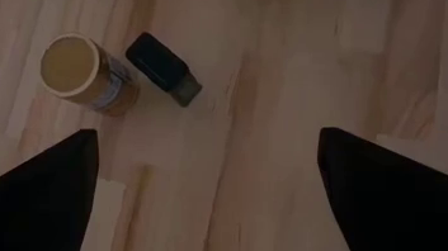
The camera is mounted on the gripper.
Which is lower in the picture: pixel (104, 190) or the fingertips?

pixel (104, 190)

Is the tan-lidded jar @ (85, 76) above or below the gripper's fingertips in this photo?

above

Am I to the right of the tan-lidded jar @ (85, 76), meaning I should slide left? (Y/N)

Y

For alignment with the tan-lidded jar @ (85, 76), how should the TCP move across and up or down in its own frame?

8.7 cm left, then 6.4 cm down

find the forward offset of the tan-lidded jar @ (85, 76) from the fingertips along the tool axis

23.5 cm

